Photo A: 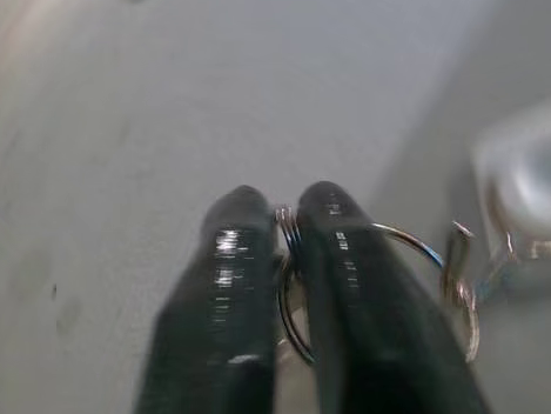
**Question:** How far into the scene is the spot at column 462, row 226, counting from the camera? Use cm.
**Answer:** 11.7

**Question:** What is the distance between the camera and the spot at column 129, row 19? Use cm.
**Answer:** 40.9

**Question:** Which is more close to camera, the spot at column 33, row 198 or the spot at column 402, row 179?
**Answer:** spot at column 402, row 179

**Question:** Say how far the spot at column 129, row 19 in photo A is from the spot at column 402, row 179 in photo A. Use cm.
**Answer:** 35.6

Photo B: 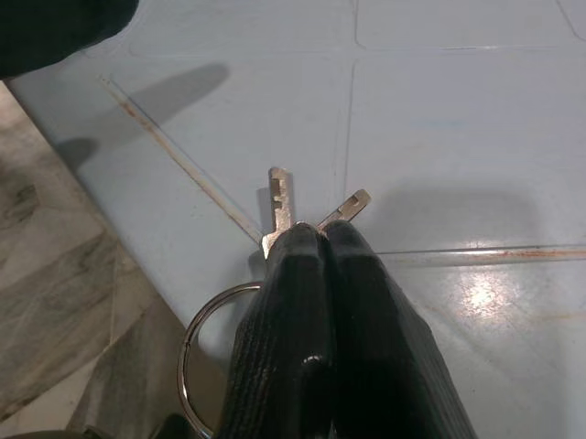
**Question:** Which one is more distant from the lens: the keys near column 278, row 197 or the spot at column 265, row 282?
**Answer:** keys near column 278, row 197

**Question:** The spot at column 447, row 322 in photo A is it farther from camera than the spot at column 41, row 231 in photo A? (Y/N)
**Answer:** N.

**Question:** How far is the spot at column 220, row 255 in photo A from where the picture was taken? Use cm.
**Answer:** 7.2

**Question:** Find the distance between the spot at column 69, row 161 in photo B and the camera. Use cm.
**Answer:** 15.5

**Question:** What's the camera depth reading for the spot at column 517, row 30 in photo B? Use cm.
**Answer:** 18.4

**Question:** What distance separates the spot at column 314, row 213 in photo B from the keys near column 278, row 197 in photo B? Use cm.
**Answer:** 1.3

